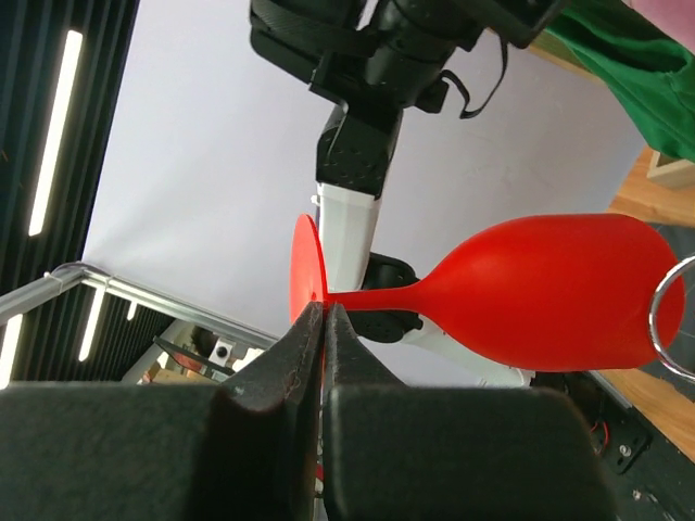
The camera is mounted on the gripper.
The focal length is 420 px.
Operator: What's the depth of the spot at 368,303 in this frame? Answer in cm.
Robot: That's 16.7 centimeters.
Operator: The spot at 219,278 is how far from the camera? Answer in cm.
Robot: Around 88.3 centimeters.
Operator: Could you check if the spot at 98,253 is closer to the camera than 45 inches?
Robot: yes
